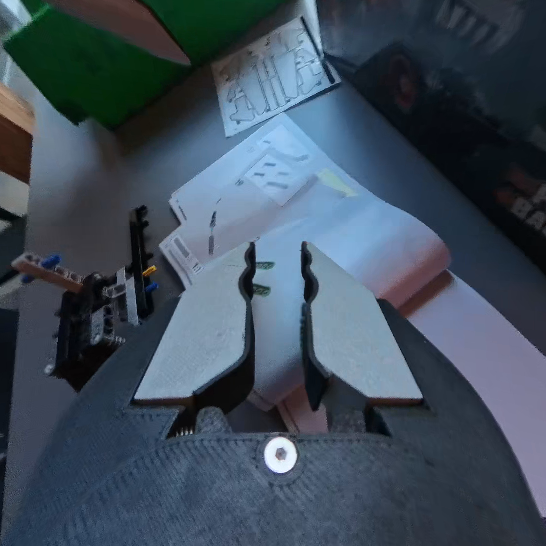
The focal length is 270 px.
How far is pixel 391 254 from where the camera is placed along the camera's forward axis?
0.139 meters

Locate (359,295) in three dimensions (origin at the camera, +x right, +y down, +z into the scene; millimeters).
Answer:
(31, 8, 95)

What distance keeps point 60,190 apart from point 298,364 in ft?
1.113

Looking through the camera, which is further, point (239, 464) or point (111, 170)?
point (111, 170)

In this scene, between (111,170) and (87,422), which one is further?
(111,170)

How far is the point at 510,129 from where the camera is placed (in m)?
0.112

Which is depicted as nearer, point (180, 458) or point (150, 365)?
point (180, 458)

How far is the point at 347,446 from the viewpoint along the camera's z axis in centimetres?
5.1

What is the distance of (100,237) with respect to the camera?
26.2 cm

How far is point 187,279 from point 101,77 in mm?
228

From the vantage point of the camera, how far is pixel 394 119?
0.187m

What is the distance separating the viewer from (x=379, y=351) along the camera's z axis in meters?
0.074

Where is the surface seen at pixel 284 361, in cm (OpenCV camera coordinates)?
(0.6, 4.6, 13.8)

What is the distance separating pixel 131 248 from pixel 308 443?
8.55 inches

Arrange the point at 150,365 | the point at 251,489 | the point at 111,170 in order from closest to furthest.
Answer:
the point at 251,489 → the point at 150,365 → the point at 111,170

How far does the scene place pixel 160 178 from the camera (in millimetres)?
262

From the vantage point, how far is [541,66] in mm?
89

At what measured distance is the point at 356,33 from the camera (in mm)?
173

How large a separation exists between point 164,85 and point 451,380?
14.52 inches

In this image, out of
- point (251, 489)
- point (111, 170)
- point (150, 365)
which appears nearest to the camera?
point (251, 489)

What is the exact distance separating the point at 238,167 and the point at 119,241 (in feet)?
0.425

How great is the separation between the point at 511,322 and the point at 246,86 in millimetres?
288

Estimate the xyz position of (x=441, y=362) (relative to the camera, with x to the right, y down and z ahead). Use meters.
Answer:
(0.045, 0.024, 0.071)
